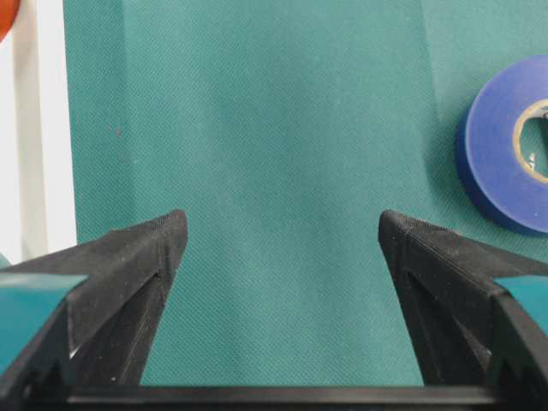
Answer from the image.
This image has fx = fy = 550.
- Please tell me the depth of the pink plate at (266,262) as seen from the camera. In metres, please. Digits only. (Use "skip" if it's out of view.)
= skip
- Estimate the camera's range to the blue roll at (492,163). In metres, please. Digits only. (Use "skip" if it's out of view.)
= 0.219
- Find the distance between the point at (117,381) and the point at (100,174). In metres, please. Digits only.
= 0.141
